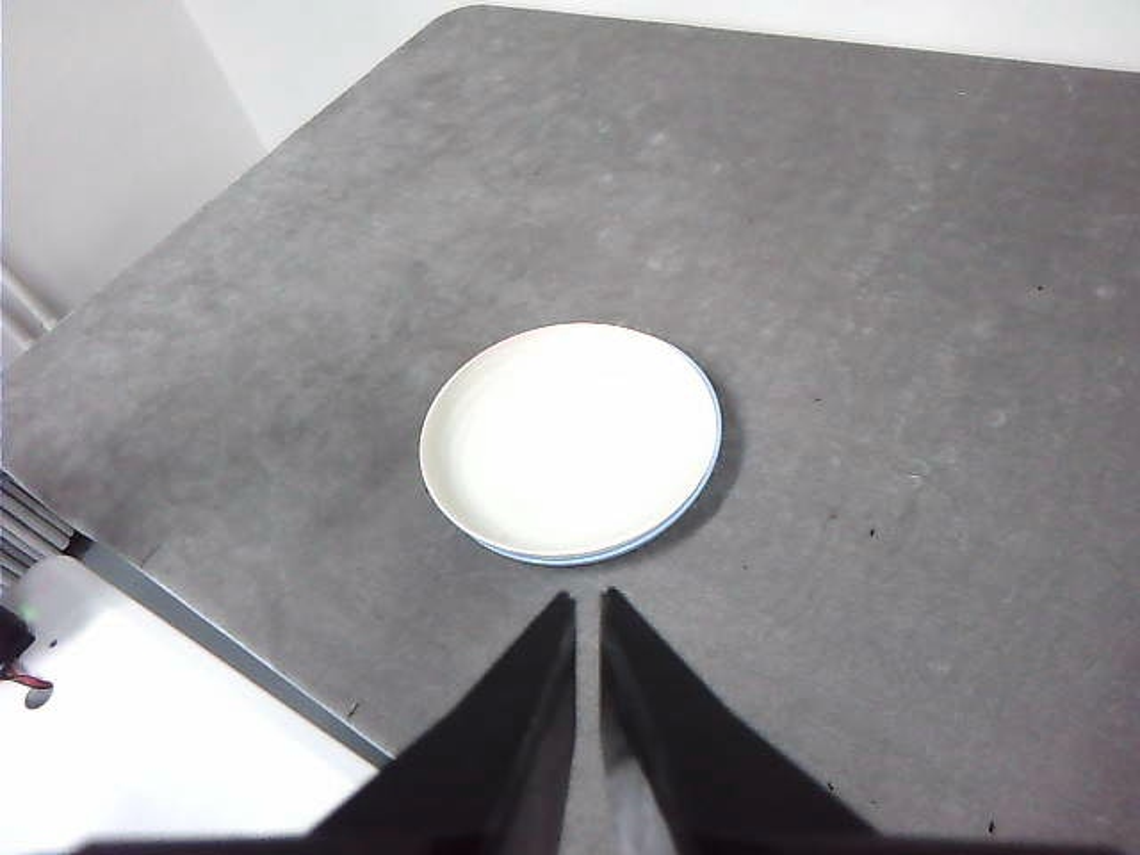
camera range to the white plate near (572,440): 56.5 centimetres
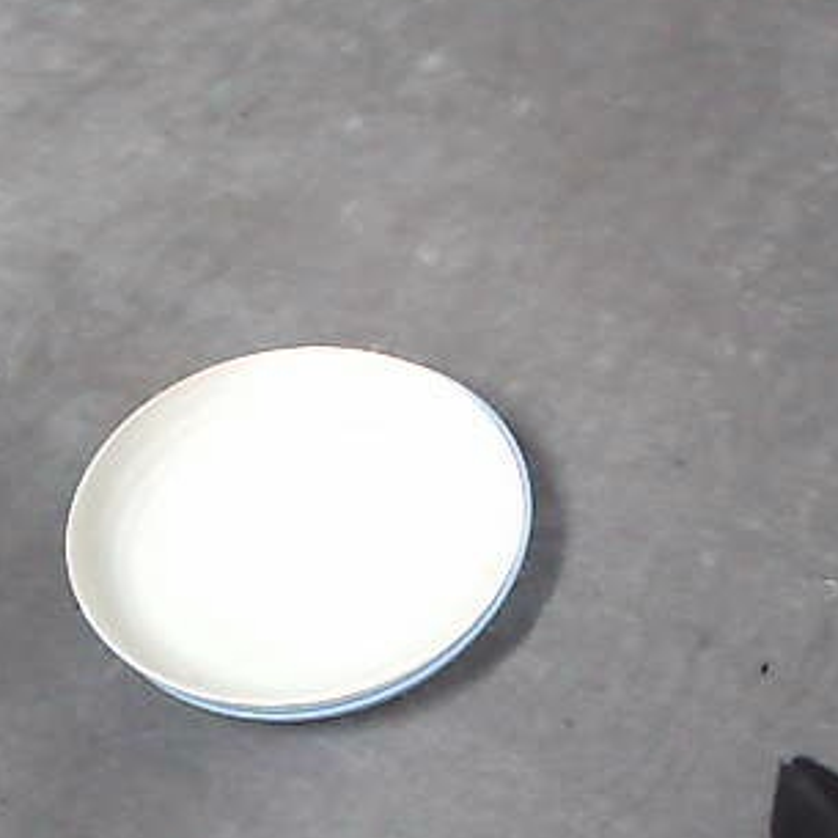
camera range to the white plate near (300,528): 56.5 centimetres
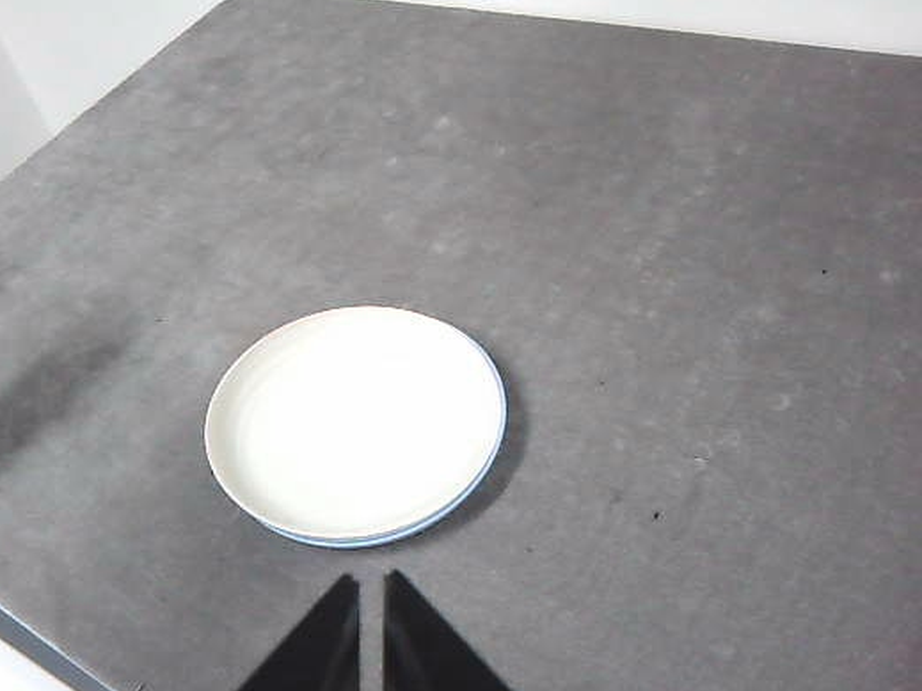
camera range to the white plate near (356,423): 56.4 centimetres
